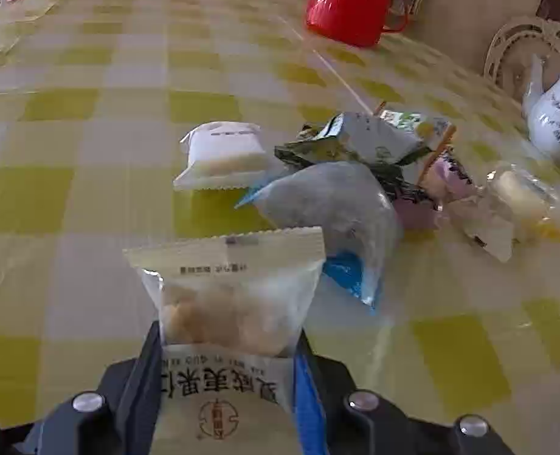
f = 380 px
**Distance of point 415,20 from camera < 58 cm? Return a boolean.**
False

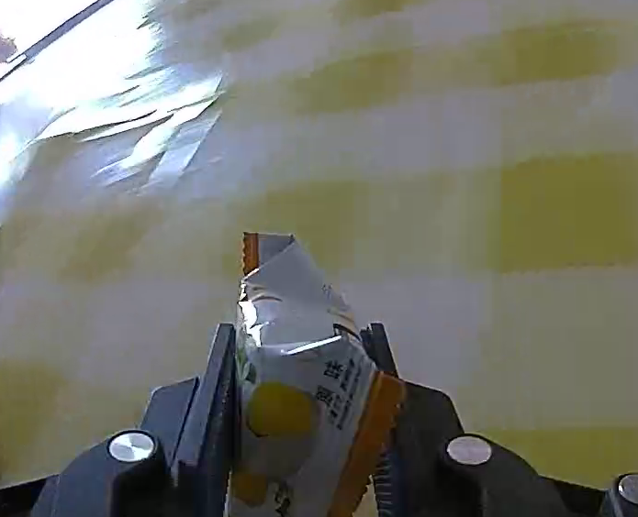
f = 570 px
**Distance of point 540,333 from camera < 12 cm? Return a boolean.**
False

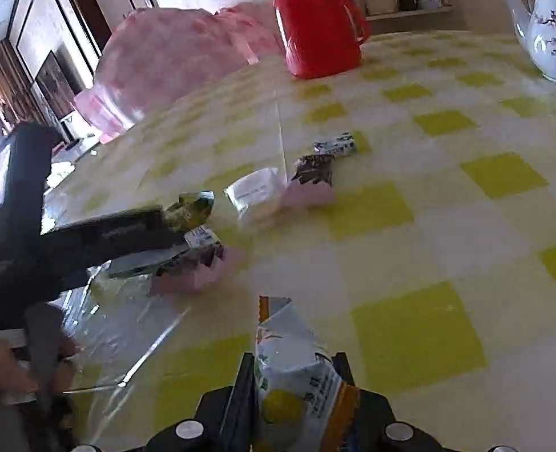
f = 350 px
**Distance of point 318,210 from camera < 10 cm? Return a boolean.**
False

